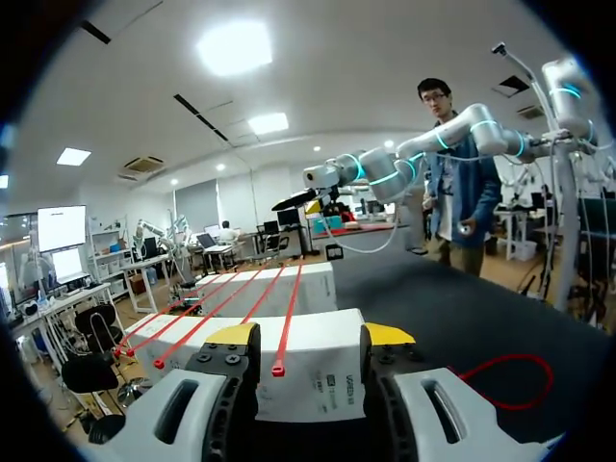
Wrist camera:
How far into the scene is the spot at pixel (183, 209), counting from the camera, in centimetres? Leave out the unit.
541.0
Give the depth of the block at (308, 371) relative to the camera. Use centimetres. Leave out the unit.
13.7
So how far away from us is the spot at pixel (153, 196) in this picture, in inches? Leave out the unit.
175.1
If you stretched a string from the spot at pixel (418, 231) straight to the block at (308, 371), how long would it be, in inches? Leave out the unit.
110.0
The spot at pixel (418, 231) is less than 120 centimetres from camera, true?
Nope
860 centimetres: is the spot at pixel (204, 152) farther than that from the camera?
Nope
